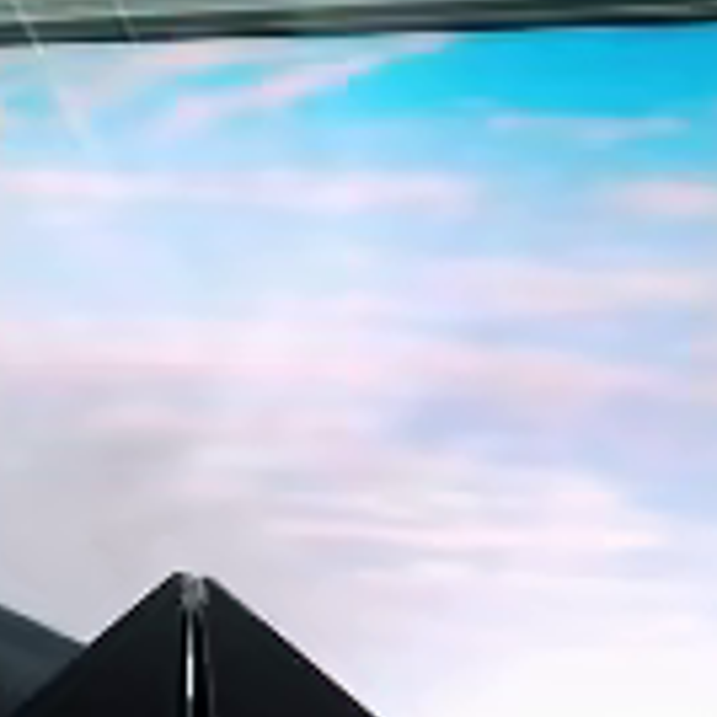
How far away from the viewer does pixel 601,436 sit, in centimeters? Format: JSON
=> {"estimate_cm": 61.3}
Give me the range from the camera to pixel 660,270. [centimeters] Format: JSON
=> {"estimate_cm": 65.8}
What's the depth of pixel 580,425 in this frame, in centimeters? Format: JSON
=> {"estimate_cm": 61.7}
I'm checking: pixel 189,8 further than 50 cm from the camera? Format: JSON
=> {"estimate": true}
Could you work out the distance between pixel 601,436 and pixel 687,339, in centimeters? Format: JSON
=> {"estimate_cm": 6.6}
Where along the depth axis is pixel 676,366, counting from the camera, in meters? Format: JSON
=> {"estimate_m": 0.624}
